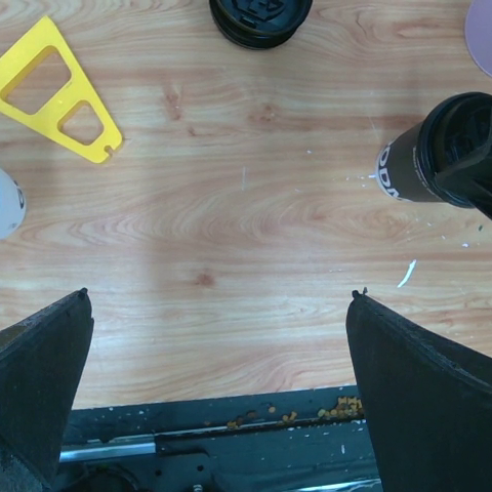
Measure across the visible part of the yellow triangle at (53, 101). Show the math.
True size ≈ 12.5 cm
Edge pixels: (6, 52), (108, 158)
Size in pixels = sqrt((108 - 6)^2 + (158 - 52)^2) = 147 px
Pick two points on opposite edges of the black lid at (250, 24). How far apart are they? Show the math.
True size ≈ 7.4 cm
Edge pixels: (216, 24), (299, 24)
Size in pixels = 299 - 216 = 83 px
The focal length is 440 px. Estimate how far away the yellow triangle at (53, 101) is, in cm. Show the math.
Distance from the camera = focal length * true size / size in pixels = 440 * 12.5 / 147 = 37.4 cm
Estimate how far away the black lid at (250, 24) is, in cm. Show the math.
Distance from the camera = focal length * true size / size in pixels = 440 * 7.4 / 83 = 39.2 cm
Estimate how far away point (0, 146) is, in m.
0.399
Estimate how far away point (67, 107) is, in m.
0.391
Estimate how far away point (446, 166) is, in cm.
32.8
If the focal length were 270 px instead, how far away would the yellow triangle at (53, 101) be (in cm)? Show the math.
Distance from the camera = focal length * true size / size in pixels = 270 * 12.5 / 147 = 23.0 cm
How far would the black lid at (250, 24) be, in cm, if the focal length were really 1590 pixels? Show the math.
Distance from the camera = focal length * true size / size in pixels = 1590 * 7.4 / 83 = 141.8 cm
